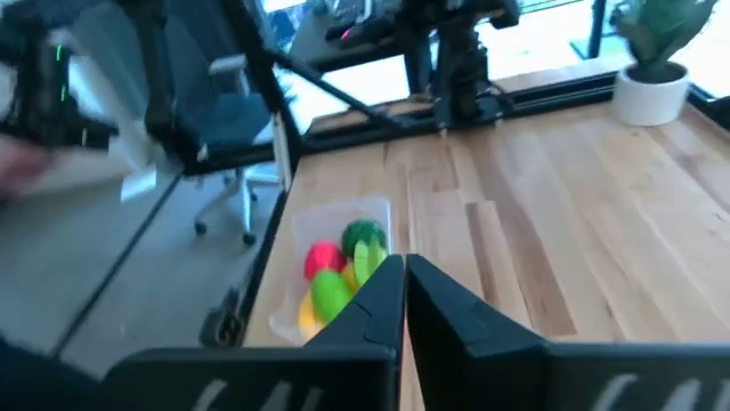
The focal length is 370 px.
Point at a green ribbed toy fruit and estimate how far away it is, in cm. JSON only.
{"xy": [363, 230], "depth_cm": 51.0}
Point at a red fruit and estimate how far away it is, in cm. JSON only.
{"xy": [325, 257], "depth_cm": 49.5}
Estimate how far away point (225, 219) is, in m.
2.324
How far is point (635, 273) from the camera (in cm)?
44.1
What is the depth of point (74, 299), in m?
2.110
